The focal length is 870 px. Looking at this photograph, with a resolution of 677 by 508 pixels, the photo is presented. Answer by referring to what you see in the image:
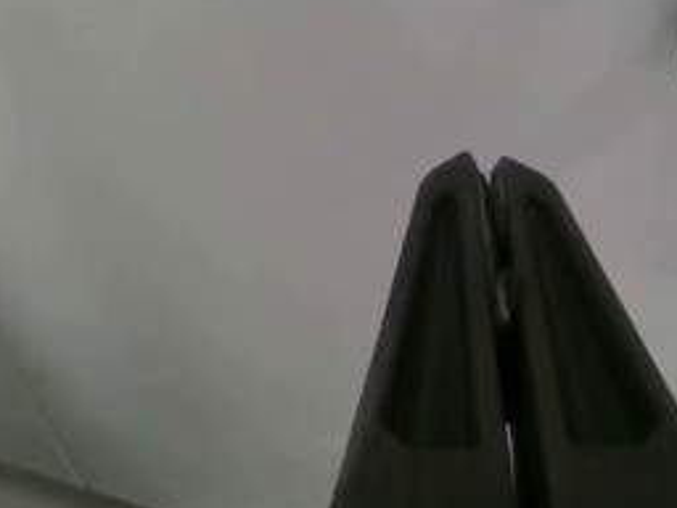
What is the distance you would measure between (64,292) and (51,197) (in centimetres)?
8.5

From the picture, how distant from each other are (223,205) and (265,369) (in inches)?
4.85

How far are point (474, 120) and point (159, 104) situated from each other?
0.128m

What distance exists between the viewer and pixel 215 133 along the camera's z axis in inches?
13.40

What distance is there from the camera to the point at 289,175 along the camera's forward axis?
0.341m

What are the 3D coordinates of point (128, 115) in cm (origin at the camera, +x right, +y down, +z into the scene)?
(-8.3, -5.6, 35.2)

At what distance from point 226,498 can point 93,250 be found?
0.258 metres

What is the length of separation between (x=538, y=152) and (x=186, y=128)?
5.59 inches

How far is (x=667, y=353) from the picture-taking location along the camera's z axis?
1.086 feet

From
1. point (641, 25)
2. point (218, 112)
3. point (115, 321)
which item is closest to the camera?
point (641, 25)

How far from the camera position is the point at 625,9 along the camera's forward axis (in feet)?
0.765

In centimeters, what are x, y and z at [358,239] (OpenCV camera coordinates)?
(0.9, -0.6, 35.5)

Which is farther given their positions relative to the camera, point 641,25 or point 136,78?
point 136,78

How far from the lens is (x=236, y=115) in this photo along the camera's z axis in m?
0.328

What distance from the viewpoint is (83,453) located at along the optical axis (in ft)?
2.187

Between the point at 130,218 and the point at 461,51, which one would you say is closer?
the point at 461,51

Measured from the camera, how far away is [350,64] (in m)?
0.288

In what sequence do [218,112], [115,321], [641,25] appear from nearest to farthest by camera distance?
[641,25] → [218,112] → [115,321]

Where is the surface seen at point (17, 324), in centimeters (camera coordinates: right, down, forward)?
(-19.0, 4.1, 54.0)

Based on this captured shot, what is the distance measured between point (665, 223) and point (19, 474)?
0.645 metres

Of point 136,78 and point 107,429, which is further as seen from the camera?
point 107,429

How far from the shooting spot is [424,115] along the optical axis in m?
0.291

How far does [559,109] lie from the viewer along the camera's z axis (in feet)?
0.877
